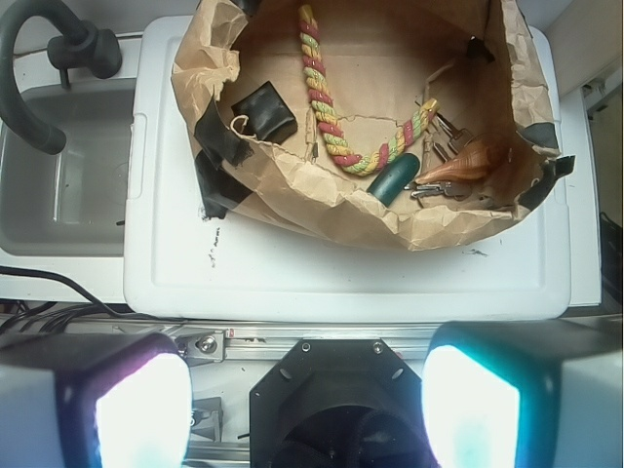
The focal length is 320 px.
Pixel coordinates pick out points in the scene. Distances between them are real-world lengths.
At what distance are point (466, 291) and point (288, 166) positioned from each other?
200 millimetres

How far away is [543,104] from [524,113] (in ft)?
0.049

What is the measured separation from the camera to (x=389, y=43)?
0.295 m

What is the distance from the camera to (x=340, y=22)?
289mm

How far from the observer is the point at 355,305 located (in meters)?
0.277

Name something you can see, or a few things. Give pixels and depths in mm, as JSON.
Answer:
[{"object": "box", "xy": [262, 109], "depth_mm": 277}, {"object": "sink", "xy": [58, 166], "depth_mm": 337}]

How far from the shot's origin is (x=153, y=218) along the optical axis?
289 mm

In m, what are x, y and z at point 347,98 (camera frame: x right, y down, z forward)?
(0.048, -0.131, 0.299)

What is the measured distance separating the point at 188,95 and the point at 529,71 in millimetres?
213

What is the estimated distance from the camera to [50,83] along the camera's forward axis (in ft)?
1.098

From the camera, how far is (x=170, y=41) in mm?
304

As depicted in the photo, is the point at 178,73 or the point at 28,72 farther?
the point at 28,72

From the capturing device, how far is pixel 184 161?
0.292 metres

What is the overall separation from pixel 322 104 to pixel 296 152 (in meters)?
0.047

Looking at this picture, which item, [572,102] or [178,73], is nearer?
[178,73]

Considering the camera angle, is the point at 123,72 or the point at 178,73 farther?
the point at 123,72

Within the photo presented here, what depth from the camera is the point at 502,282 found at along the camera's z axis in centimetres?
27.7

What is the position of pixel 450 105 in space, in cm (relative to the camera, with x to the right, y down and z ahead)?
(14.3, -12.3, 29.0)
